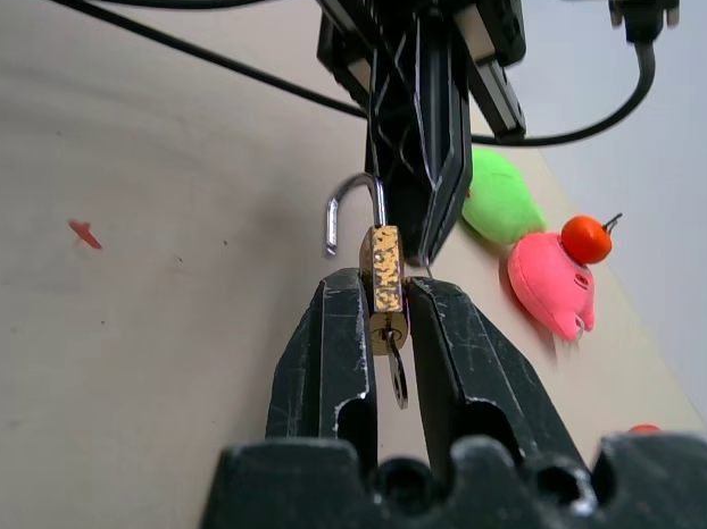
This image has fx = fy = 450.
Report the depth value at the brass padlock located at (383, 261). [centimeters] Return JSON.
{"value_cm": 9.9}
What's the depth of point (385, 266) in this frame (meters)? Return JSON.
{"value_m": 0.098}
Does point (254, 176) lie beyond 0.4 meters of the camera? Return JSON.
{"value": false}
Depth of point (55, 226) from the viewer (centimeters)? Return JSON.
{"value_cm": 16.5}
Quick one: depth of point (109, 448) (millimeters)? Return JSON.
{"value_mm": 140}
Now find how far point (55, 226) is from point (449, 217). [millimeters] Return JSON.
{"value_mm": 144}
